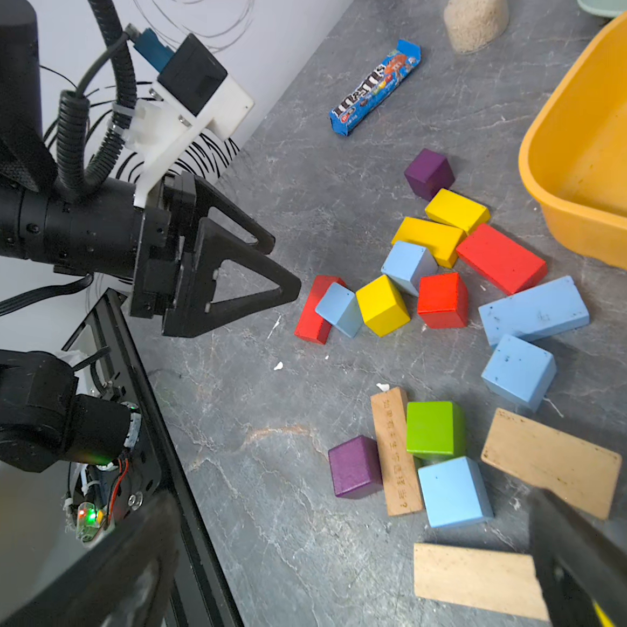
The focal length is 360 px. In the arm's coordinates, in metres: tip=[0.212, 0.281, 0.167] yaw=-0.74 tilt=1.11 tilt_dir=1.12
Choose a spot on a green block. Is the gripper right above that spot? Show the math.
Green block: pixel (435, 426)
Spot straight below the gripper: (489, 533)
Error right in the picture: about -0.015 m
Error up in the picture: about 0.051 m
Picture right, in the arm's axes = (cos(yaw), sin(yaw)) = (cos(-0.74), sin(-0.74)) = (0.738, -0.674)
Picture up, in the arm's axes = (-sin(yaw), cos(yaw)) = (0.674, 0.738)
Move = error right * picture right + error up * picture up = -0.015 * (0.738, -0.674) + 0.051 * (0.674, 0.738) = (0.023, 0.048) m
Goal = tip + move = (0.212, 0.281) + (0.023, 0.048) = (0.235, 0.329) m
Distance to move = sqrt(0.023^2 + 0.048^2) = 0.053 m
Lined up (within 0.02 m)? 0.053 >= 0.02, so no
